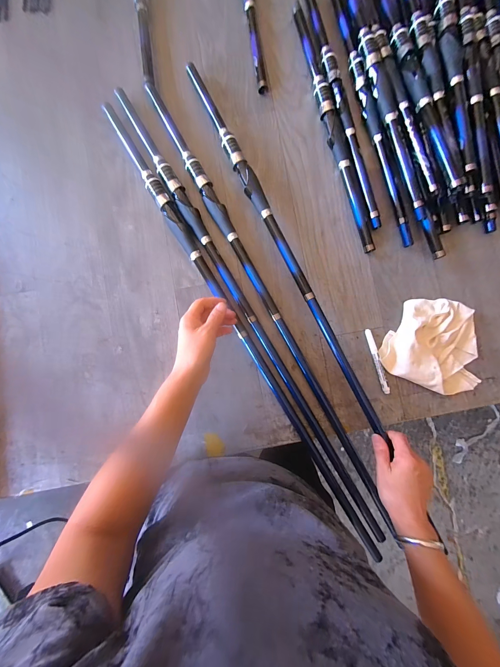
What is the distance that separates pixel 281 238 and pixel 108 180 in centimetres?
35.1

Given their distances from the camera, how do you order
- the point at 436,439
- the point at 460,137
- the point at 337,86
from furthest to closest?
the point at 436,439 → the point at 337,86 → the point at 460,137

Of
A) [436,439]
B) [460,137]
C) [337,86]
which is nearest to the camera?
[460,137]

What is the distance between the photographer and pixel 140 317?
0.477m

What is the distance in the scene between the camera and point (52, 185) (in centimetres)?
49.6

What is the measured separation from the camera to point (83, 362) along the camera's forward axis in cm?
46.7

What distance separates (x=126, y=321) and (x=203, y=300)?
0.178 m

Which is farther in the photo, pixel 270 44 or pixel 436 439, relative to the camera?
pixel 436 439

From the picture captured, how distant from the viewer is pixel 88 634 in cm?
16.2

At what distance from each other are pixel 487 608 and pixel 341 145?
1.968 meters

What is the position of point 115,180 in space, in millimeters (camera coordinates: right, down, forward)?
(-260, -294, 498)

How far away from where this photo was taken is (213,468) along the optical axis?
1.310 feet

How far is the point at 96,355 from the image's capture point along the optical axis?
469 mm

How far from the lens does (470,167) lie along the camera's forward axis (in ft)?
1.471

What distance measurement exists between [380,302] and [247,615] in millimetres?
488

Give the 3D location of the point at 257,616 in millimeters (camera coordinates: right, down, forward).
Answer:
(4, 186, 169)

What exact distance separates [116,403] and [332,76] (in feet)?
2.427

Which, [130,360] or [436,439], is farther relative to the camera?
[436,439]

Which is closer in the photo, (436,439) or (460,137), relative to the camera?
(460,137)

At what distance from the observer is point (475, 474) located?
1.251 m

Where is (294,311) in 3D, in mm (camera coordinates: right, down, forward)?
(82, -41, 497)

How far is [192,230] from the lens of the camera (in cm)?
47.9

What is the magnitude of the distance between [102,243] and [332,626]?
59.0 centimetres
